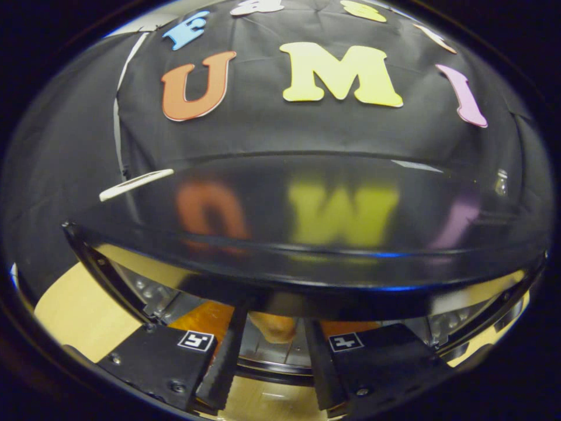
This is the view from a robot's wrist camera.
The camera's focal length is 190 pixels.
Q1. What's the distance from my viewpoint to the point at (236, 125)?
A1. Approx. 19.3 in.

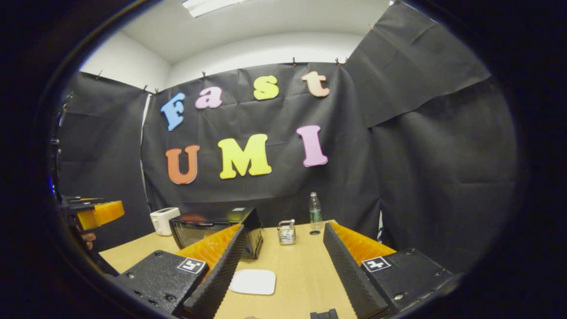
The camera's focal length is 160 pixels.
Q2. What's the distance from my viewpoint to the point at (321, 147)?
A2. Approx. 39.8 in.

